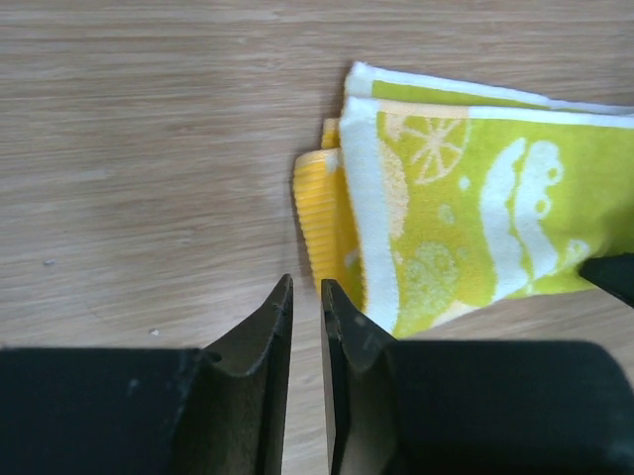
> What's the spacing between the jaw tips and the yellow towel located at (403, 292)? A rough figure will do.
Right now, the yellow towel located at (403, 292) is 7 cm from the gripper tips.
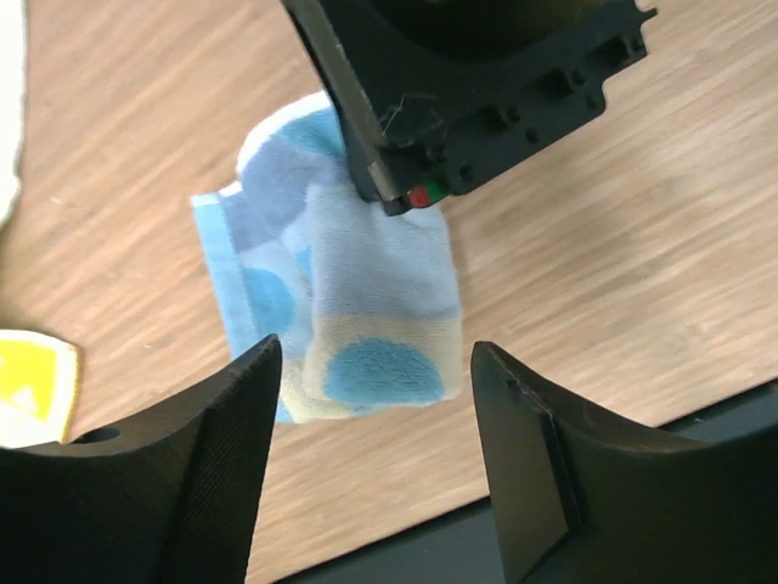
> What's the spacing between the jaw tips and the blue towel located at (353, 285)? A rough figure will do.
Right now, the blue towel located at (353, 285) is 4 cm from the gripper tips.
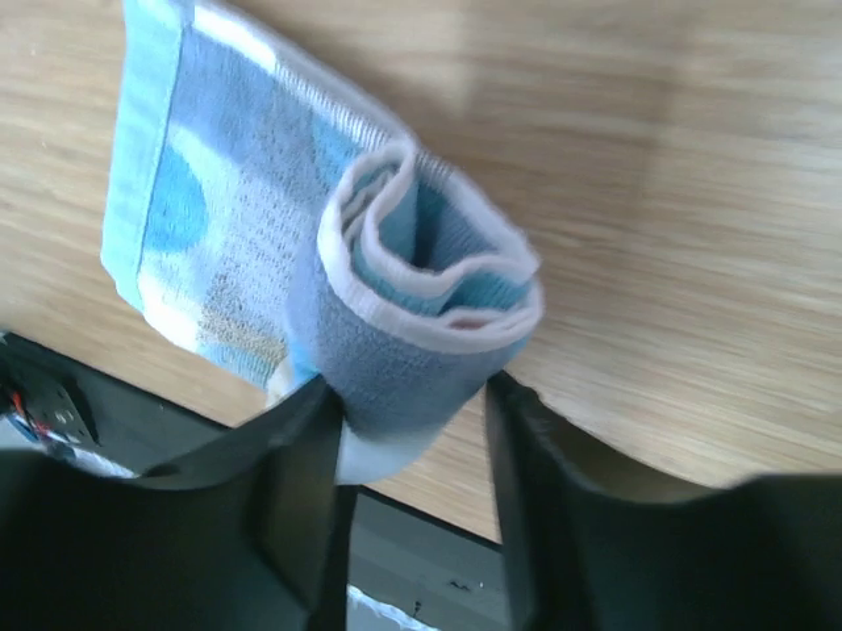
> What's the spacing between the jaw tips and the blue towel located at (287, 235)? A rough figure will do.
Right now, the blue towel located at (287, 235) is 6 cm from the gripper tips.
